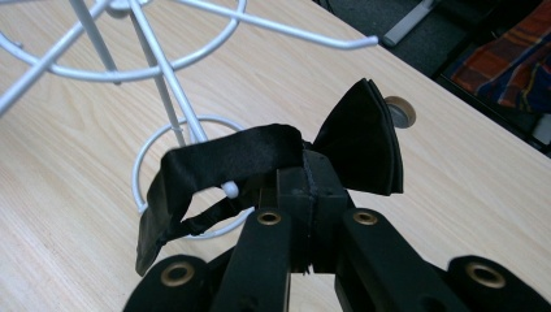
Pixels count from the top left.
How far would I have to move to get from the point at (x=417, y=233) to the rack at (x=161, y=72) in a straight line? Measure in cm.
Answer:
29.9 centimetres.
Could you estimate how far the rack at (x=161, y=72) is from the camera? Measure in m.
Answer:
0.107 metres.
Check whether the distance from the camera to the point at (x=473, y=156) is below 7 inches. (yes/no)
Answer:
No.
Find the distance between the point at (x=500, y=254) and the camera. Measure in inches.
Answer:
11.9 inches.
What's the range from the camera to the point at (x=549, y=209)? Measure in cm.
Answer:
33.3 centimetres.
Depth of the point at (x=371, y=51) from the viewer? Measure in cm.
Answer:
40.2 centimetres.
